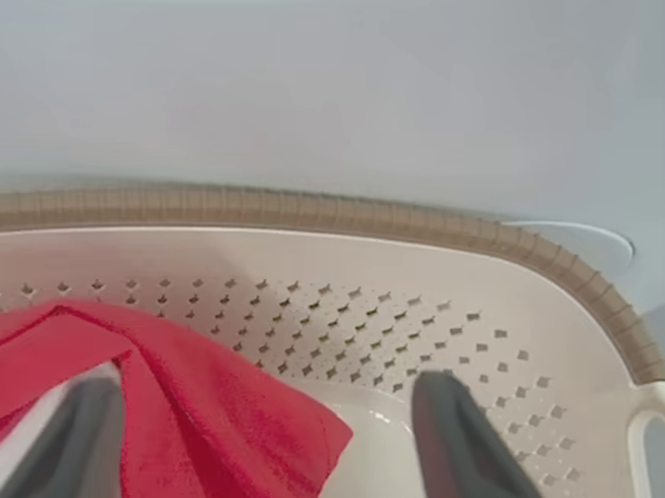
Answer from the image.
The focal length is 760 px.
Along the viewing direction, how far away is the point at x=23, y=39? Answer: Somewhere near 7.0 in.
how far away is the point at x=258, y=213 from the camera in this shot Answer: It's 9.9 in away.
Tell me how far into the scene the point at x=64, y=202 sits, measured from the camera. Answer: Around 9.5 in.
Work out which of the point at x=204, y=31 and the point at x=192, y=279 is closer to the camera. Answer: The point at x=204, y=31, by the look of it.
Estimate how far from the lens the point at x=261, y=269 is. Answer: It's 10.7 in away.
Where along the depth axis is the point at x=321, y=293, counting from the camera? Answer: 11.3 in or so.
How far off is the point at x=23, y=39 from the point at x=192, y=279? Answer: I get 4.5 in.
